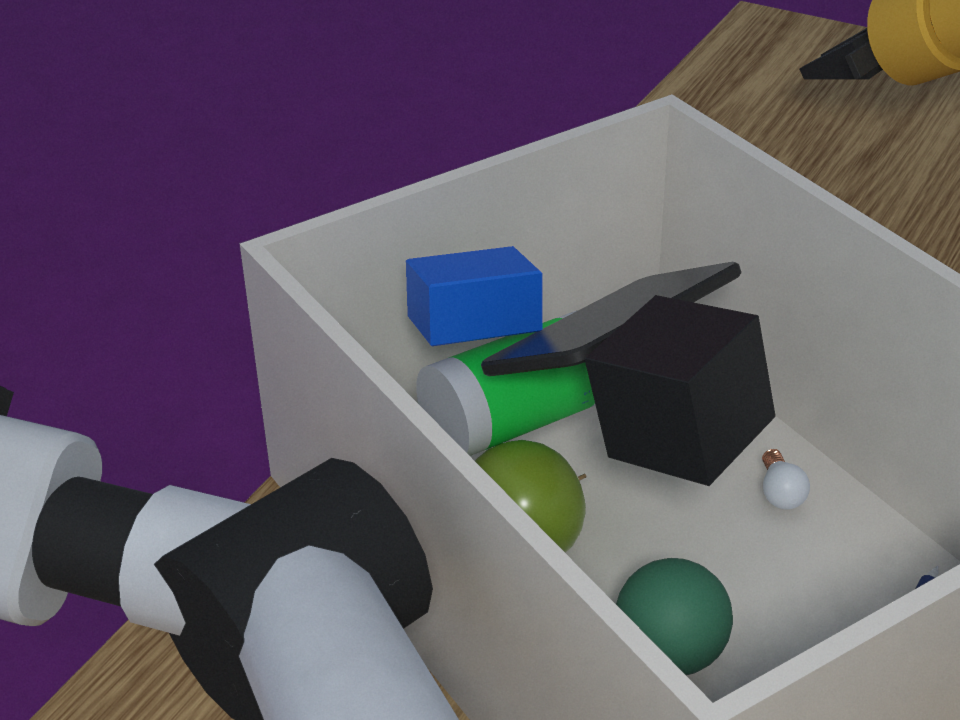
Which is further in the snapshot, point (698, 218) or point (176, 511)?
point (698, 218)

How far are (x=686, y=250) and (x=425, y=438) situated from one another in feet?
1.13

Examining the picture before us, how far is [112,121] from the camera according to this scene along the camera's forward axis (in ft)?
10.49

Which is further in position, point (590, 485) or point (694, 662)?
point (590, 485)

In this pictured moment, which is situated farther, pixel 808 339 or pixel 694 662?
pixel 808 339

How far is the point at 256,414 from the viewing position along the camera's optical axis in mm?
2440

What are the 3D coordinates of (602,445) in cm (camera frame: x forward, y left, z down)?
(96.7, -7.6, 5.3)

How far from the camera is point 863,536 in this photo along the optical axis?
2.949 feet

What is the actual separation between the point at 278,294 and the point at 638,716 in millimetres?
315

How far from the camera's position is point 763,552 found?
89.0 centimetres

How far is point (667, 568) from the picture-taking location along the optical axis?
79.8 centimetres

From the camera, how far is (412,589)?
2.289 feet

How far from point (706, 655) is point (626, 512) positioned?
14.5 cm

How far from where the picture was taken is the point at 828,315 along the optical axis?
90.5cm

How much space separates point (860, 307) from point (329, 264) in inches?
11.85

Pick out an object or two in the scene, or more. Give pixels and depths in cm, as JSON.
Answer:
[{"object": "phone", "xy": [604, 320], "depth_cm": 82.9}]

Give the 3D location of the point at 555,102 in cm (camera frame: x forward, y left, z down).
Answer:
(322.8, -15.7, -53.4)

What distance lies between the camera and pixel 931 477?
87.7 cm
